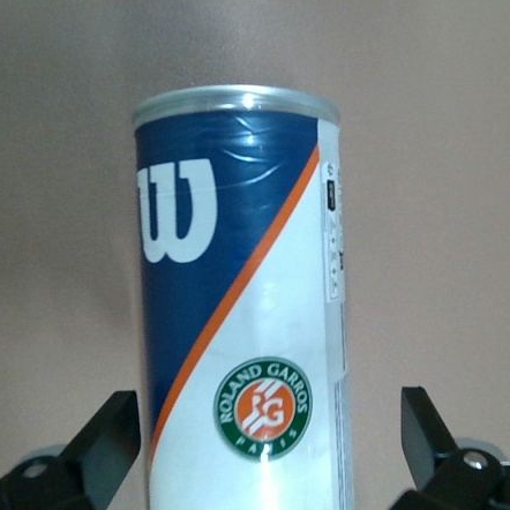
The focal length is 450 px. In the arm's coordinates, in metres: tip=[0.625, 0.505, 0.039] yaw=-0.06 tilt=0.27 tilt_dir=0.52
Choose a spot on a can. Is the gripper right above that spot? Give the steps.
Can: at (240, 302)
Where the gripper would land: (271, 397)
Offset right in the image ≈ -0.015 m
Offset up in the image ≈ 0.040 m
Image right, in the arm's axes = (cos(yaw), sin(yaw)) = (cos(-0.06), sin(-0.06)) = (0.998, -0.060)
Image up, in the arm's axes = (-sin(yaw), cos(yaw)) = (0.060, 0.998)
Move = offset right × image right + offset up × image up = -0.015 × (0.998, -0.060) + 0.040 × (0.060, 0.998) = (-0.013, 0.041) m
Target = tip + move = (0.625, 0.505) + (-0.013, 0.041) = (0.612, 0.546) m
Distance to move = √((-0.013)² + 0.041²) = 0.043 m
Lined up (within 0.02 m)? 0.043 ≥ 0.02, so no
